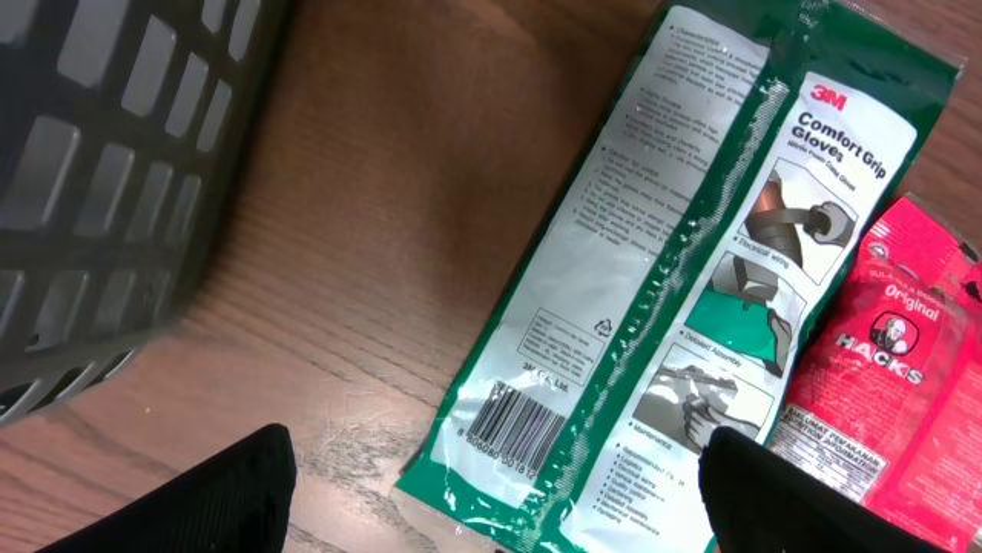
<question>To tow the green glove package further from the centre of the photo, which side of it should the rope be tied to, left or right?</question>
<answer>Right</answer>
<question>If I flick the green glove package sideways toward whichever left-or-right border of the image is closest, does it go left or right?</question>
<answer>Right</answer>
